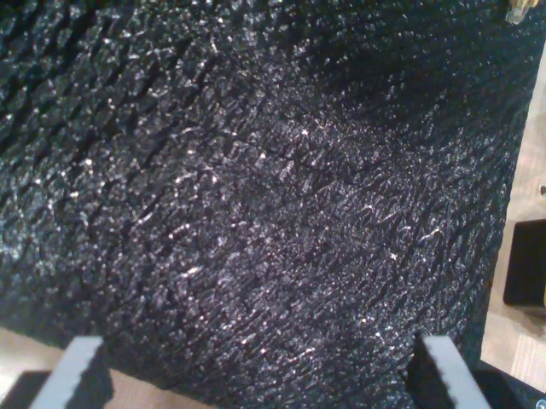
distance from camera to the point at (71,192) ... 19.4 cm.
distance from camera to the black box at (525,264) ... 39.4 cm.
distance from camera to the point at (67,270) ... 19.1 cm.
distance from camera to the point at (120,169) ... 20.2 cm.
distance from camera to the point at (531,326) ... 40.9 cm.
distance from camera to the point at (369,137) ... 26.2 cm.
